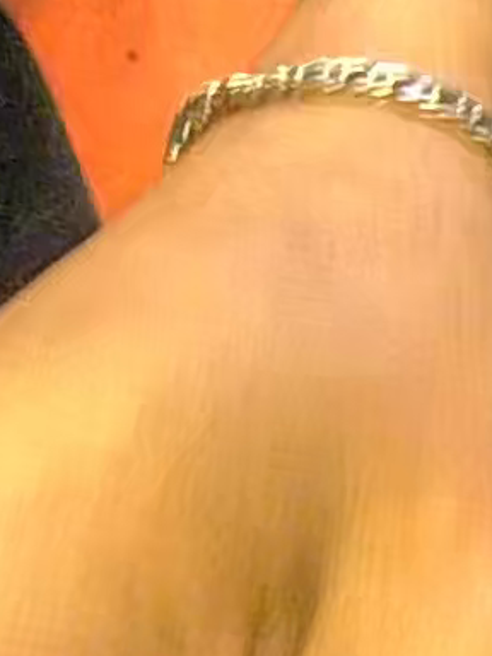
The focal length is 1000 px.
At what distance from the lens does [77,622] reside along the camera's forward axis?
0.06m

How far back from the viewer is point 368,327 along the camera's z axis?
0.264 feet

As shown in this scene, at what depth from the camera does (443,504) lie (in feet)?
0.24

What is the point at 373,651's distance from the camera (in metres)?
0.07

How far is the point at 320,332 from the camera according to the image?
0.08 meters

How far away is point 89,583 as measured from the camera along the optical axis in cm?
6.5

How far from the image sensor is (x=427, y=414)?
0.08 metres
